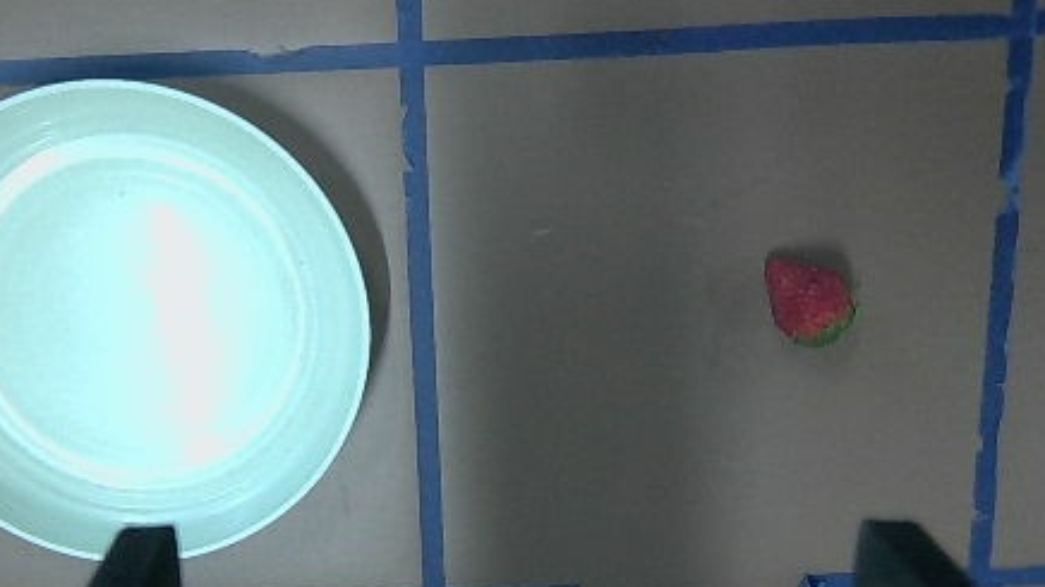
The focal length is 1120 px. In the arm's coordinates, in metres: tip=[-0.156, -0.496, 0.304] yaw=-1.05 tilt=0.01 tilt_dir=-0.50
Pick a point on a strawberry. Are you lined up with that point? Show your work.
Strawberry: pixel (811, 295)
Spot straight below the gripper: (474, 230)
Error right in the image ≈ 0.130 m
Error up in the image ≈ -0.025 m
Image right, in the arm's axes = (cos(yaw), sin(yaw)) = (cos(-1.05), sin(-1.05)) = (0.498, -0.867)
Image up, in the arm's axes = (-sin(yaw), cos(yaw)) = (0.867, 0.498)
Move = error right × image right + error up × image up = 0.130 × (0.498, -0.867) + (-0.025) × (0.867, 0.498) = (0.043, -0.125) m
Goal = tip + move = (-0.156, -0.496) + (0.043, -0.125) = (-0.113, -0.621) m
Distance to move = √(0.043² + (-0.125)²) = 0.132 m
Lined up (within 0.02 m)? 0.132 ≥ 0.02, so no
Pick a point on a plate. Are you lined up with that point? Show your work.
Plate: pixel (123, 327)
Spot straight below the gripper: (474, 230)
Error right in the image ≈ -0.145 m
Error up in the image ≈ -0.037 m
Image right, in the arm's axes = (cos(yaw), sin(yaw)) = (cos(-1.05), sin(-1.05)) = (0.498, -0.867)
Image up, in the arm's axes = (-sin(yaw), cos(yaw)) = (0.867, 0.498)
Move = error right × image right + error up × image up = -0.145 × (0.498, -0.867) + (-0.037) × (0.867, 0.498) = (-0.104, 0.107) m
Goal = tip + move = (-0.156, -0.496) + (-0.104, 0.107) = (-0.260, -0.389) m
Distance to move = √((-0.104)² + 0.107²) = 0.149 m
Lined up (within 0.02 m)? 0.149 ≥ 0.02, so no
